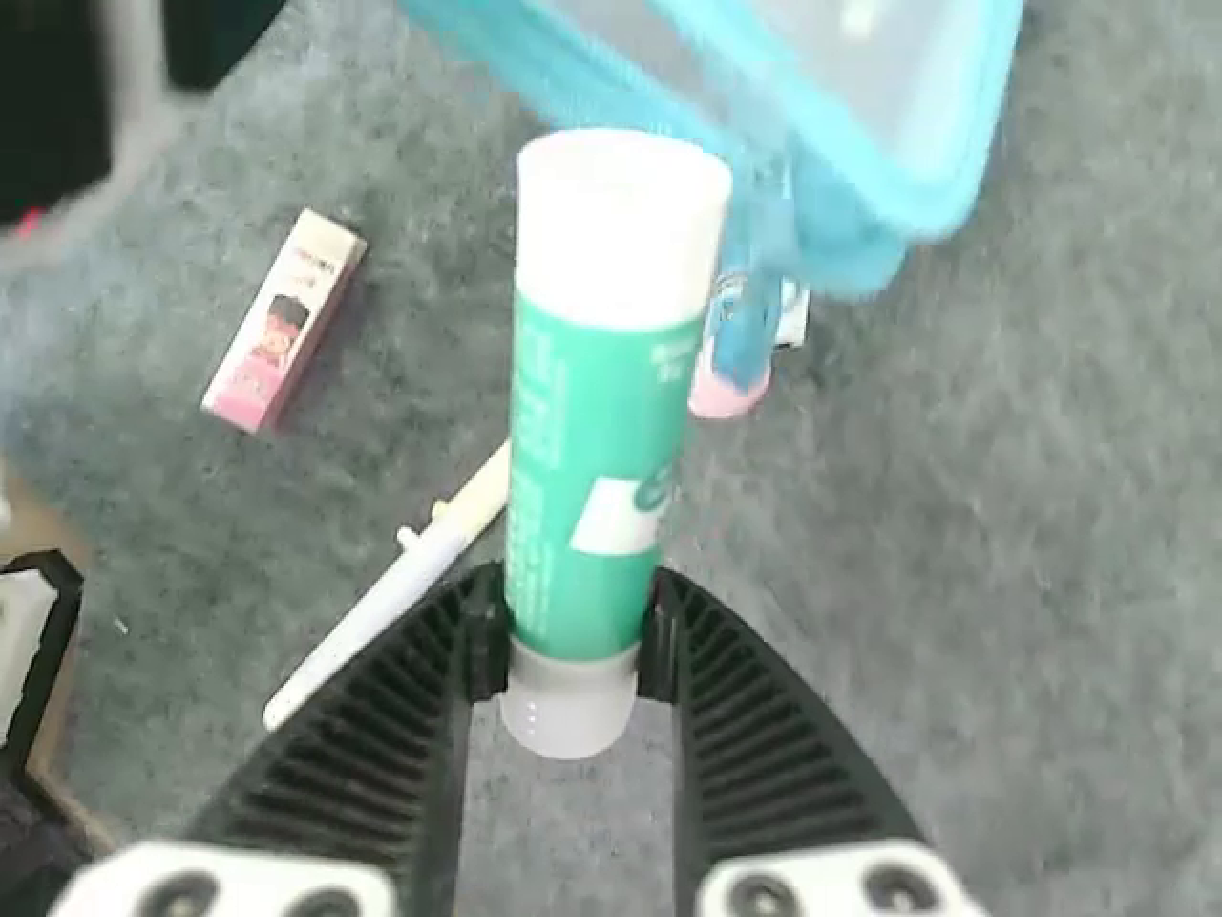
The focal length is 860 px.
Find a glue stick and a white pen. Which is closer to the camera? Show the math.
Glue stick: at (600, 442), depth ≈ 9.8 cm
White pen: at (390, 583), depth ≈ 23.9 cm
Comparison: 9.8 < 23.9
Answer: glue stick
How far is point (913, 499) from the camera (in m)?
0.26
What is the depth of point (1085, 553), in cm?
26.0
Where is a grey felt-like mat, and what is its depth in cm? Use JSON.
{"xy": [993, 574], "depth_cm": 25.8}
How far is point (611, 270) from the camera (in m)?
0.09
